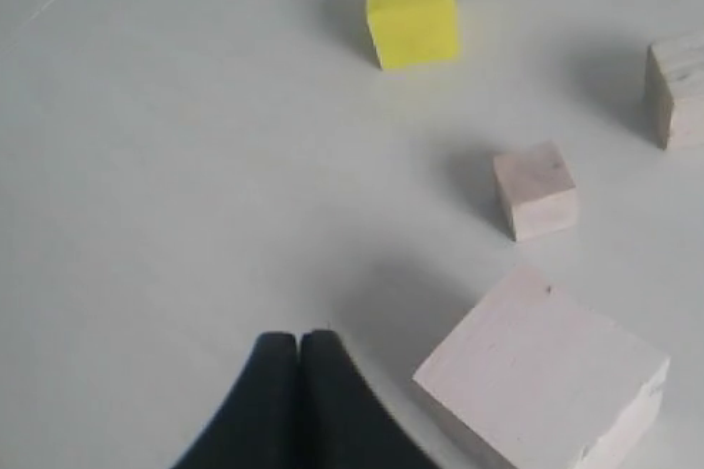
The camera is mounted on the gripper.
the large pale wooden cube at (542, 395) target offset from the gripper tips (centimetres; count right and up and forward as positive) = [11.2, -12.2, 16.0]
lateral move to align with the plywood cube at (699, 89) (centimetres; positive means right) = 24.0
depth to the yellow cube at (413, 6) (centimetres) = 52.2
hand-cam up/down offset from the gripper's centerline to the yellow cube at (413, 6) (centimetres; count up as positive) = 1.9
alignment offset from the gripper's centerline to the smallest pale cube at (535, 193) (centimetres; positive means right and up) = [14.7, -7.4]
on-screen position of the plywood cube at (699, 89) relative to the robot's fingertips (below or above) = above
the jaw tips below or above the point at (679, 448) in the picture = above
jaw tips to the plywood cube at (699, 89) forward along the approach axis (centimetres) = 30.4
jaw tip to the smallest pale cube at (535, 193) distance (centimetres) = 33.2
